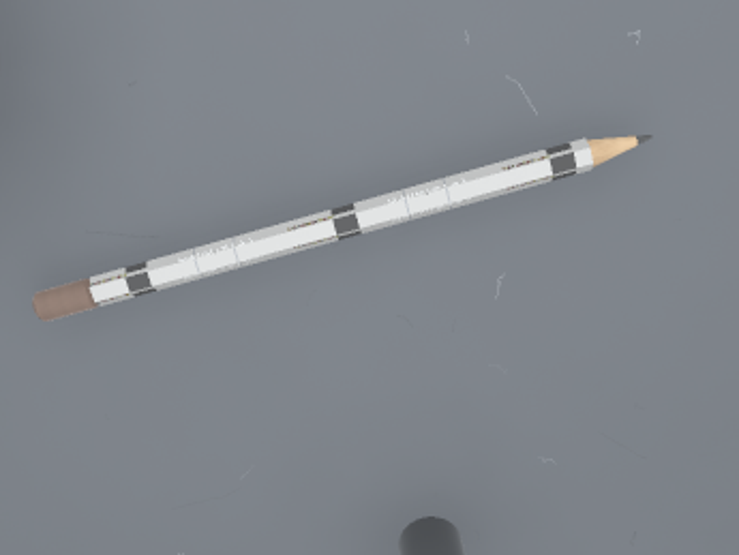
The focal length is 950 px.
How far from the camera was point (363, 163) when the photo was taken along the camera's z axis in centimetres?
22.2

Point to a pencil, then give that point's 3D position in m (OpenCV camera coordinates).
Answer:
(330,226), at (-0.009, -0.011, 0.218)

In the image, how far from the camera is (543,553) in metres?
0.245

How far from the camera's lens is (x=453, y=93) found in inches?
8.61

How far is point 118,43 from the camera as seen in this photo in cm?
21.5

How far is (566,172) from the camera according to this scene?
21.7 cm

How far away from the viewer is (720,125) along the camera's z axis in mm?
221

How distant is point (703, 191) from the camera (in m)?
0.225

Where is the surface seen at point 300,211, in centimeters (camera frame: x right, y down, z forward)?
(-1.6, -1.5, 22.4)

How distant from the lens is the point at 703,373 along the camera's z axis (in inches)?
9.22

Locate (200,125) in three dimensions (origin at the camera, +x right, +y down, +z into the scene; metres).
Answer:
(-0.039, -0.034, 0.219)
